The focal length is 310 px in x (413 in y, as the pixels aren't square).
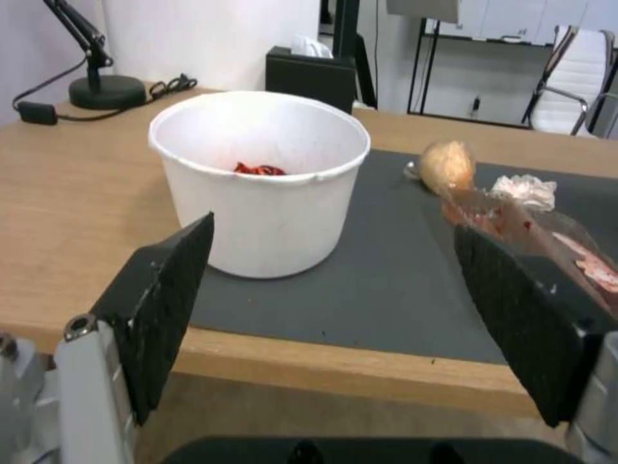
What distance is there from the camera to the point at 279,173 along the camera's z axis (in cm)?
44.5

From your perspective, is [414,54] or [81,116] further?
[414,54]

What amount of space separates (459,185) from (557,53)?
2.39 meters

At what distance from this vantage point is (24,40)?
0.78 metres

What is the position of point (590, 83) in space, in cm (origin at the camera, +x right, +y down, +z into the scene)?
(206.7, -82.1, 226.8)

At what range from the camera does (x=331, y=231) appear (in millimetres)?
329

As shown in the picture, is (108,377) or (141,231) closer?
(108,377)

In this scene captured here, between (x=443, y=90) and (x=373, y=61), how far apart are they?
71.3 centimetres

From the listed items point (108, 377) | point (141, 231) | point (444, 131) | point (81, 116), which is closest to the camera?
point (108, 377)

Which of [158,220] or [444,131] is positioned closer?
[158,220]

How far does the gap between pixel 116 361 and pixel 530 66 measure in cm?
364.1

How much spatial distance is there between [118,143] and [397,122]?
1.961 feet

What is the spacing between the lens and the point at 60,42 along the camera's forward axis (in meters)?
0.79

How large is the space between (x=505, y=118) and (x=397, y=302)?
3373 millimetres

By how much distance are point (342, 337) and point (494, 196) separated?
301mm

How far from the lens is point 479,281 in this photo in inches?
4.30

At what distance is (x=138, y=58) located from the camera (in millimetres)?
828

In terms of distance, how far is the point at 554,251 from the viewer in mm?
358

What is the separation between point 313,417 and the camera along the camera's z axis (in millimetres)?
1101

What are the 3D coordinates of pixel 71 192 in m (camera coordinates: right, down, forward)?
(-0.311, -0.040, 0.408)

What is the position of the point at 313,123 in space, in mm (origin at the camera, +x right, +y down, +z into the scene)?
(7, -113, 432)

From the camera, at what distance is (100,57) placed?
657mm

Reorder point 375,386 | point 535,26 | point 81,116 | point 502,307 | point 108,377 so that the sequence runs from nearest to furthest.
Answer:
point 108,377 < point 502,307 < point 375,386 < point 81,116 < point 535,26
